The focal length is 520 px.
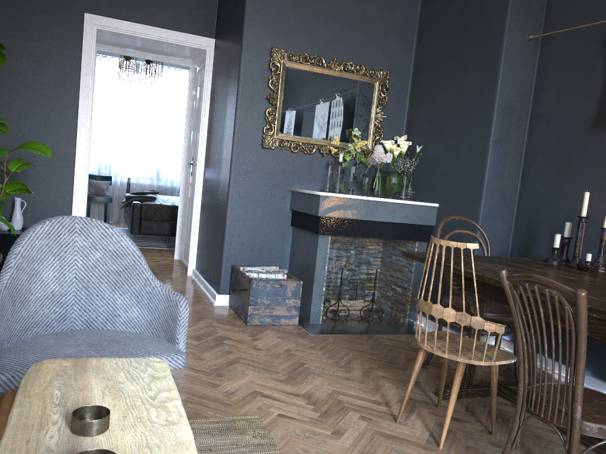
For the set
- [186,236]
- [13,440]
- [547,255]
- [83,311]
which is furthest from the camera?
[186,236]

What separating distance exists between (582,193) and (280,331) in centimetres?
210

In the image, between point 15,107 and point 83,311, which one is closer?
point 83,311

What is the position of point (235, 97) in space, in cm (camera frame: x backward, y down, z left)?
(-404, -106, 52)

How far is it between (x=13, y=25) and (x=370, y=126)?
3.09 m

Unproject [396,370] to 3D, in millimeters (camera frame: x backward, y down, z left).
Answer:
(-3043, 784, -544)

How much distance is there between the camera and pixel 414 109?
4.43 m

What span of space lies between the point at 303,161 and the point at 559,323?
293 cm

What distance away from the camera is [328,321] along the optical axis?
13.0 feet

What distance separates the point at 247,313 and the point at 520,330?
223 cm

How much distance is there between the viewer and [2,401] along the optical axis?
1617mm

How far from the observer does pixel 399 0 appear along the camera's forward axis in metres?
4.37

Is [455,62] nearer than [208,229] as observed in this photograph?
Yes

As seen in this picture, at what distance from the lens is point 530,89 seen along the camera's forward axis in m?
3.60

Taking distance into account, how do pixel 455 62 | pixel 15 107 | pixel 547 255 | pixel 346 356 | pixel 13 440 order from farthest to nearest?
pixel 15 107 → pixel 455 62 → pixel 547 255 → pixel 346 356 → pixel 13 440

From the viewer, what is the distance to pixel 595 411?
65.5 inches

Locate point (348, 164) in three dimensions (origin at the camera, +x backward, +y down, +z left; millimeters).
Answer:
(-4392, -598, -384)

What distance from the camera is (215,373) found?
2.70m

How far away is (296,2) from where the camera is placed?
13.3 ft

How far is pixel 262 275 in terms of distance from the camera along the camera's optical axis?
380 centimetres

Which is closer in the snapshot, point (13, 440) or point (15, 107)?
point (13, 440)

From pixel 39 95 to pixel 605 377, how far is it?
4713 millimetres

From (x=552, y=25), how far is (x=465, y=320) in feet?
7.98
